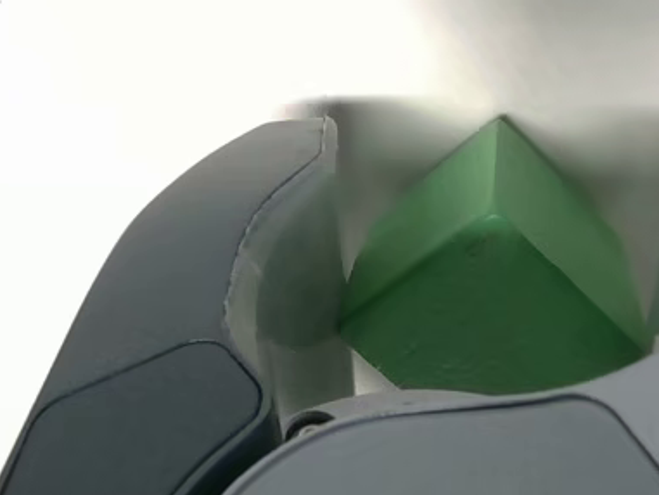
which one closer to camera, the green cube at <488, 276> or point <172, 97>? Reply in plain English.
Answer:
In the comparison between the green cube at <488, 276> and point <172, 97>, the closer to the camera is the green cube at <488, 276>.
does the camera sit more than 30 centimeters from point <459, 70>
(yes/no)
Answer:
No
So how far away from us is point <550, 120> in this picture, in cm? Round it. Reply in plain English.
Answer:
Seen from the camera, point <550, 120> lies at a depth of 14 centimeters.
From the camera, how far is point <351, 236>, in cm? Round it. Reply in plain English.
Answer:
Point <351, 236> sits 17 centimeters from the camera.
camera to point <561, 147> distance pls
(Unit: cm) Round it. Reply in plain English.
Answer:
From where the picture was taken, point <561, 147> is about 14 centimeters away.
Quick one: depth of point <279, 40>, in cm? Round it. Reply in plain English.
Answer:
The camera sees point <279, 40> at a depth of 15 centimeters.
